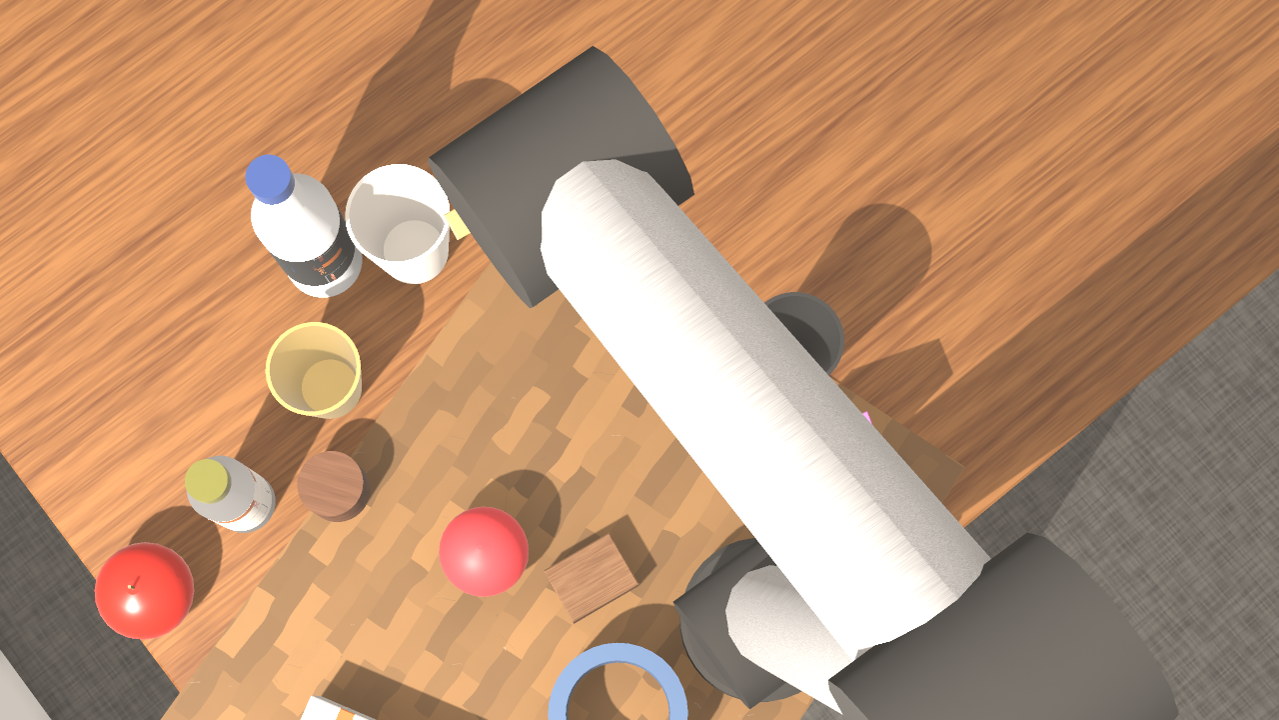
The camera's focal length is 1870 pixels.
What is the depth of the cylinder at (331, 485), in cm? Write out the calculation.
Real size: about 5.5 cm
Opposite edges: (307, 461), (359, 512)
Apparent size = sqrt((359 - 307)^2 + (512 - 461)^2) = 73 px
Distance from the camera = focal length * real size / apparent size = 1870 * 5.5 / 73 = 140.9 cm
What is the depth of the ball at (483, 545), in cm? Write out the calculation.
Real size: about 6.5 cm
Opposite edges: (483, 507), (483, 596)
Apparent size = 596 - 507 = 89 px
Distance from the camera = focal length * real size / apparent size = 1870 * 6.5 / 89 = 136.6 cm
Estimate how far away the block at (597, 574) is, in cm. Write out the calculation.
Real size: about 5.6 cm
Opposite edges: (559, 596), (624, 559)
Apparent size = sqrt((624 - 559)^2 + (596 - 559)^2) = 75 px
Distance from the camera = focal length * real size / apparent size = 1870 * 5.6 / 75 = 139.6 cm
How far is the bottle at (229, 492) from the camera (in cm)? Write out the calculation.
Real size: about 4.5 cm
Opposite edges: (215, 522), (243, 465)
Apparent size = sqrt((243 - 215)^2 + (522 - 465)^2) = 64 px
Distance from the camera = focal length * real size / apparent size = 1870 * 4.5 / 64 = 131.5 cm
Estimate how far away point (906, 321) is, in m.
1.47
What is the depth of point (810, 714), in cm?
212.7
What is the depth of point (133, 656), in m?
2.14
